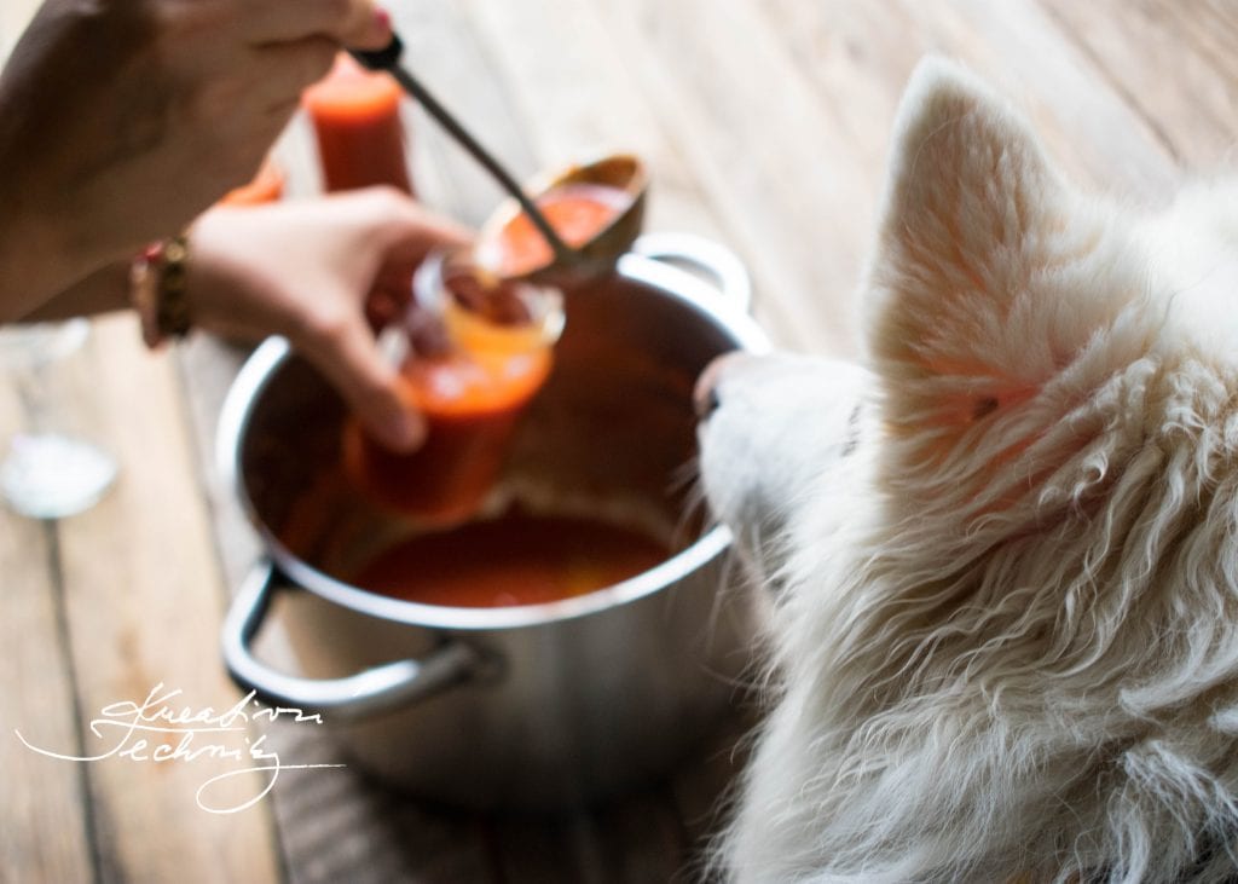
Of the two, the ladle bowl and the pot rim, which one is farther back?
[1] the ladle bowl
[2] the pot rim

1

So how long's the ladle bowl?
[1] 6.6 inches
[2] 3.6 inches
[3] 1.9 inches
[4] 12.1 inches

2

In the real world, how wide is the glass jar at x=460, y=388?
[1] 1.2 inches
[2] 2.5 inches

2

